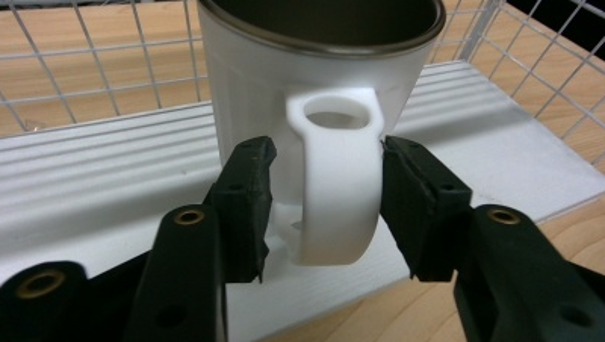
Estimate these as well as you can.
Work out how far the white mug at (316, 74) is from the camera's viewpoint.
roughly 94 mm
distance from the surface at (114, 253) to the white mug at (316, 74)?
roughly 126 mm
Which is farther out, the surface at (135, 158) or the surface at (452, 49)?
the surface at (452, 49)
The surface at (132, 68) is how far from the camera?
roughly 254 mm
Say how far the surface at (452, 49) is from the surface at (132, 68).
roughly 297 mm
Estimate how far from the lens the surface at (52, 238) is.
roughly 152 mm
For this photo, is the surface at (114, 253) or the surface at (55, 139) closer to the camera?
the surface at (114, 253)
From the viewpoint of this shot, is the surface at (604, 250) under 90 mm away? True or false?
false
